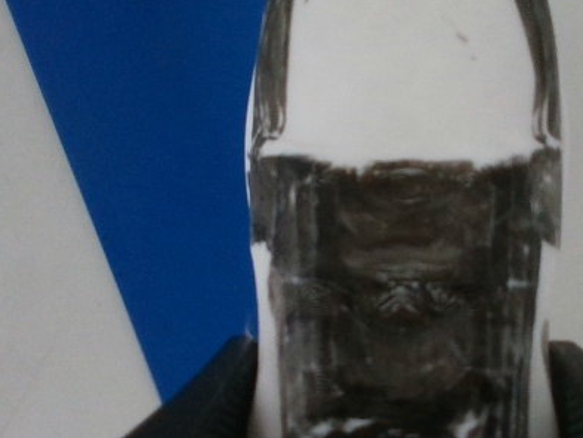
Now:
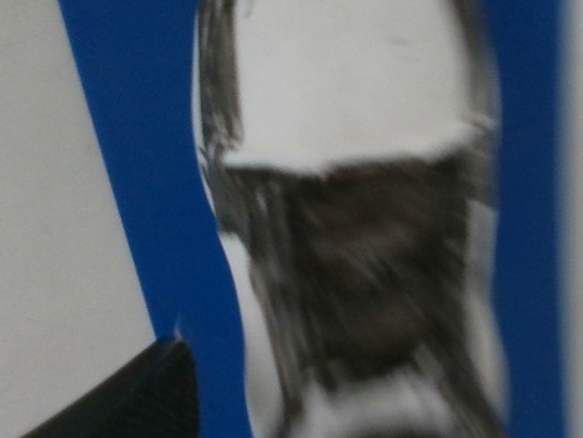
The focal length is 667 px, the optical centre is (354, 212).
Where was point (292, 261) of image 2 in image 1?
moved
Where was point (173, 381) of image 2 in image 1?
on the gripper
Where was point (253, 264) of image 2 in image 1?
moved
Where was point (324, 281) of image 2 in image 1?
moved
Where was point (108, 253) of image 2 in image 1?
[63, 202]
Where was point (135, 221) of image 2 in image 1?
[83, 172]
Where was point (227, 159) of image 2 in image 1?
moved
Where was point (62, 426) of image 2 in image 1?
on the gripper
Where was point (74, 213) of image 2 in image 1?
[31, 170]
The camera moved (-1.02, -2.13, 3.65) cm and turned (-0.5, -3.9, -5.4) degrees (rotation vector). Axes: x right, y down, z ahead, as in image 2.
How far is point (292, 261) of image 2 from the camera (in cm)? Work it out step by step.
Same point in image 1: it moved, so can't triangulate
Depth by eye ≈ 12.1 cm
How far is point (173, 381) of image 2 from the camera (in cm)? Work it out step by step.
Same point in image 1: it moves with the camera, so can't triangulate
Depth by eye ≈ 10.6 cm
